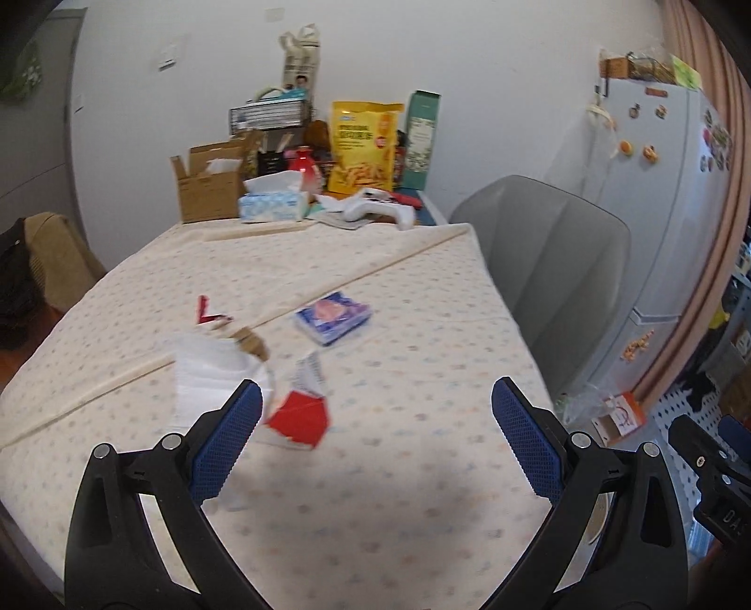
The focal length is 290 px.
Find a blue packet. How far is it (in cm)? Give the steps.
Location: (333, 316)
Edges: (305, 332), (358, 302)
Span in pixels = √((358 - 305)² + (332 - 302)²) = 61 px
Actual span ≈ 6.9 cm
Depth = focal length · actual span / span in pixels = 290 · 6.9 / 61 = 32.8 cm
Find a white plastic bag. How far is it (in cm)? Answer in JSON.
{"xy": [211, 375], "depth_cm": 22.1}
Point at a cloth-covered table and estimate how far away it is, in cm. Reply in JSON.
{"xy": [375, 492], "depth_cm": 17.5}
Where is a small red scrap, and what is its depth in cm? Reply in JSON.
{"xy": [203, 309], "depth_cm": 30.6}
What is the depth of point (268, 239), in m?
0.504
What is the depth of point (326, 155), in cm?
87.0
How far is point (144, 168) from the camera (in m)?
0.886
